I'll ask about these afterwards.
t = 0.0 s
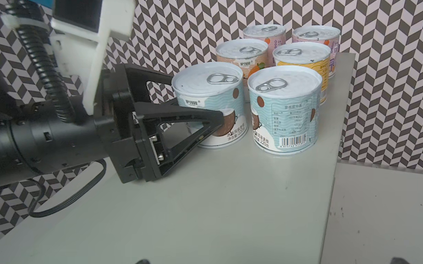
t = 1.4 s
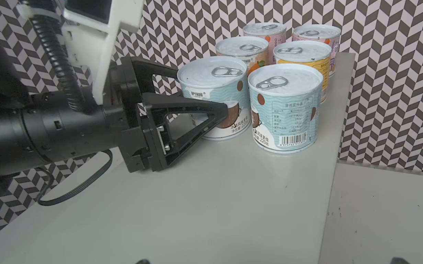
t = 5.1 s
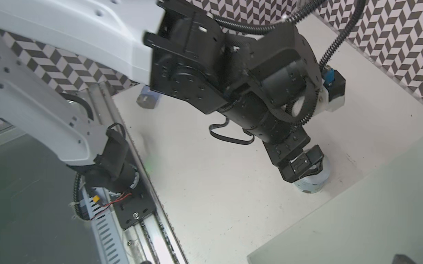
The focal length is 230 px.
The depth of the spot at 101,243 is 0.50 meters.
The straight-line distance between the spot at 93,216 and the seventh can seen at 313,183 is 0.46 meters.
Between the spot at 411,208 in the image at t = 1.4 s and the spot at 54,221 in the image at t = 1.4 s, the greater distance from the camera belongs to the spot at 411,208 in the image at t = 1.4 s.
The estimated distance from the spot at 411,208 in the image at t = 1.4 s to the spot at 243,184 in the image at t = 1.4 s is 0.56 meters.
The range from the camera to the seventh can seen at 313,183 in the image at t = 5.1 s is 0.43 meters.
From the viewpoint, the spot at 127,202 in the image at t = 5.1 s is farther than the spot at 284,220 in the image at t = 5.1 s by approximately 0.08 meters.
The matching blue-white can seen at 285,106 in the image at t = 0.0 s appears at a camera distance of 0.20 meters.
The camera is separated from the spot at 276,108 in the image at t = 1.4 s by 0.20 meters.
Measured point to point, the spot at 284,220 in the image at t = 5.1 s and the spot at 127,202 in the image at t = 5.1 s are 0.33 meters apart.
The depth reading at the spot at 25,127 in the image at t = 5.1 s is 0.37 meters.
